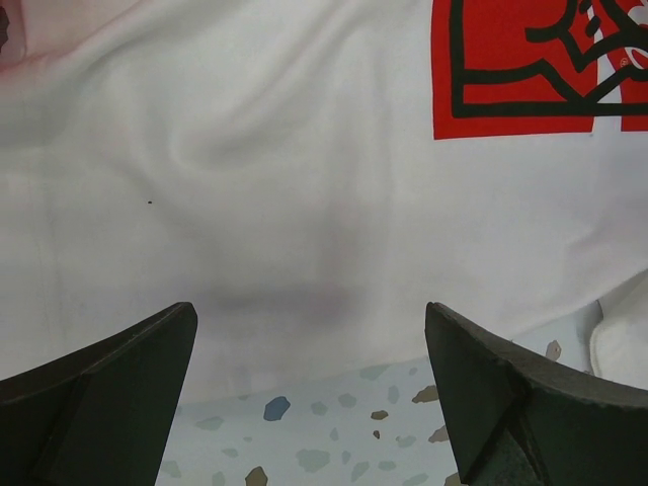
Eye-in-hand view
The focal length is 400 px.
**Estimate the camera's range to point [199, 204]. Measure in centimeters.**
18.4 centimeters.

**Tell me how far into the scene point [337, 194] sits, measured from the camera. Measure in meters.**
0.199 meters.

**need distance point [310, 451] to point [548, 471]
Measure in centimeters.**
17.7 centimeters.

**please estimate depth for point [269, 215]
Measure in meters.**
0.192 meters.

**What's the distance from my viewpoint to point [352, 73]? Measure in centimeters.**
19.0 centimeters.

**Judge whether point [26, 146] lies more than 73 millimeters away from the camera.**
Yes.

